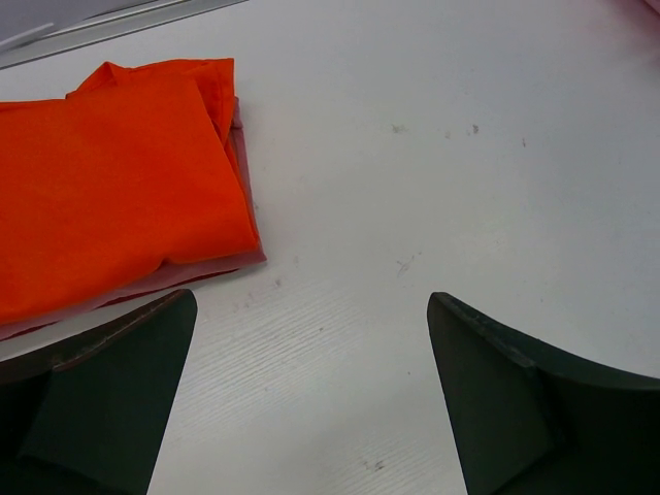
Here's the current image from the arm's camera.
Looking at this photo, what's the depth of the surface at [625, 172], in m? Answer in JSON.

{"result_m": 0.473}

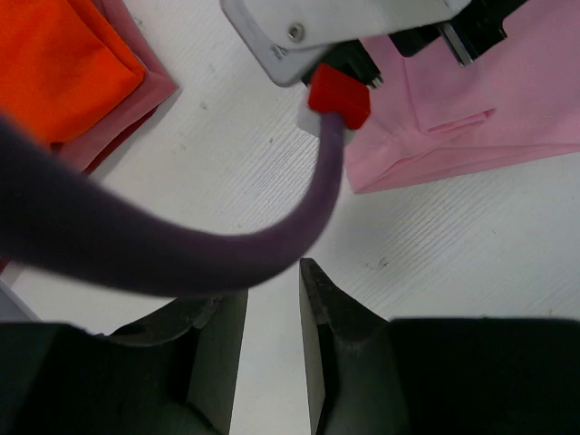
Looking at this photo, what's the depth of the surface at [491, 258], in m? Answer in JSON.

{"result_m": 0.261}

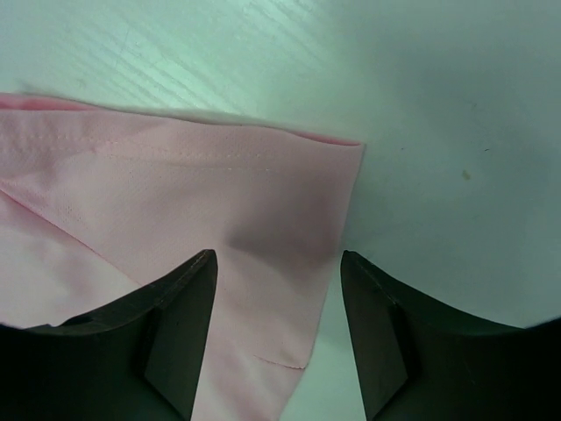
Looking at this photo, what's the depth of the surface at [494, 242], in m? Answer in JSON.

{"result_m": 0.143}

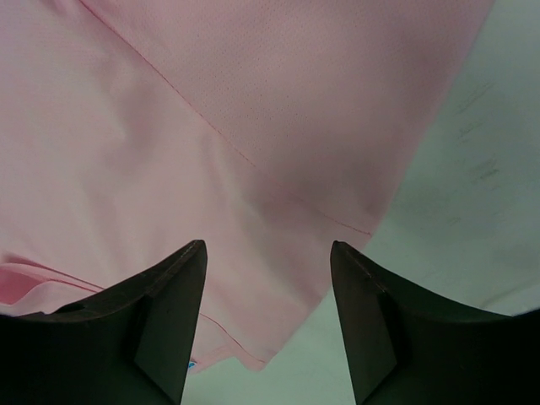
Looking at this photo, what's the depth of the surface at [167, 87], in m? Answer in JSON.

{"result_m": 0.160}

